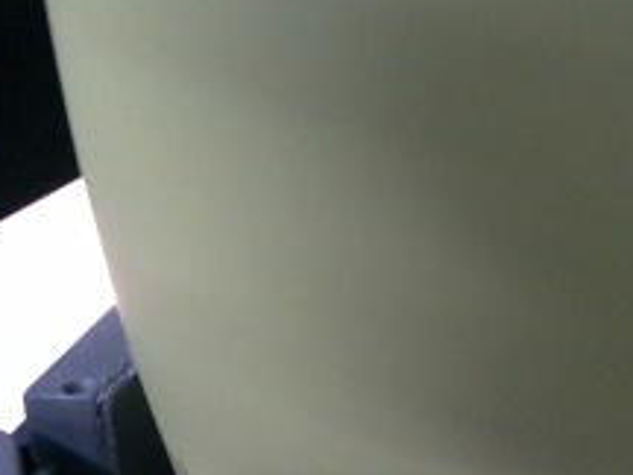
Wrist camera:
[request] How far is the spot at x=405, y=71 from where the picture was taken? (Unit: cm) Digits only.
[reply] 3.9
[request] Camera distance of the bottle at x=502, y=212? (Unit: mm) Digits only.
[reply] 41
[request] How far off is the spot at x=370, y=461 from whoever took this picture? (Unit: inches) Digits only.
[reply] 2.1
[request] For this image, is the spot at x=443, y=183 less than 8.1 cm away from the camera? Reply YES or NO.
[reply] YES.
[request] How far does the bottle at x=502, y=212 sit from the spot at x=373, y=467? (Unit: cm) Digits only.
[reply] 2.6
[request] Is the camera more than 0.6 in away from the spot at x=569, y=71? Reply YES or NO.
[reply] YES.
